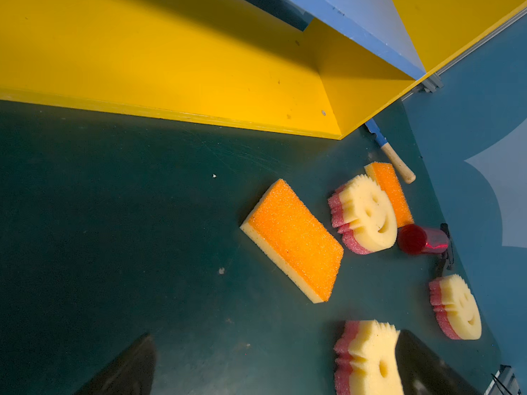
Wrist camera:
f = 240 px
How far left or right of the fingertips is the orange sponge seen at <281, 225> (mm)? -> That's 9 millimeters to the right.
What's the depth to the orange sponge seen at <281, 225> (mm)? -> About 240 millimeters from the camera.
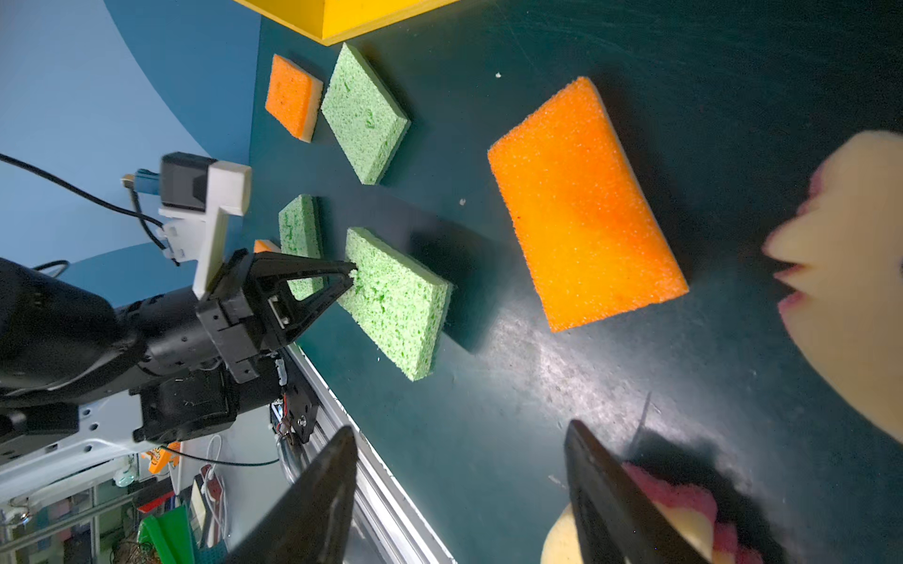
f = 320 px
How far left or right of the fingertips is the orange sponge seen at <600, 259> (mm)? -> That's 77 millimeters to the right.
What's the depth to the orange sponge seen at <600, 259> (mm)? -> About 163 millimeters from the camera.
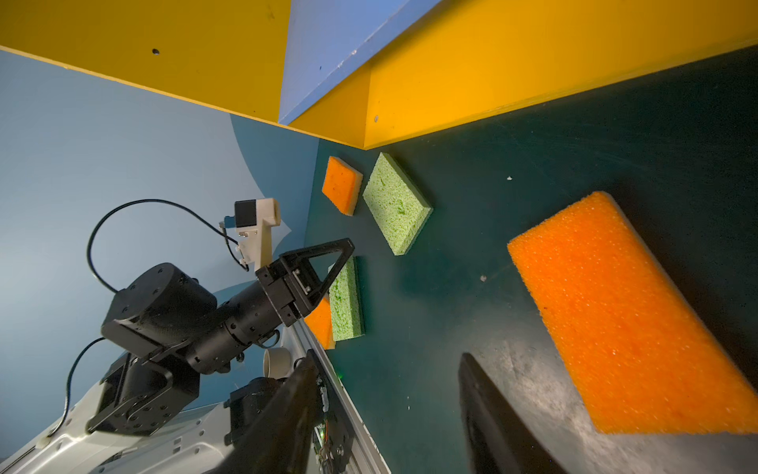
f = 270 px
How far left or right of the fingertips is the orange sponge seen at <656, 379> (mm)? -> That's 141 millimeters to the right.
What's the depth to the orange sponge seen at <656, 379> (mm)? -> About 135 millimeters from the camera.
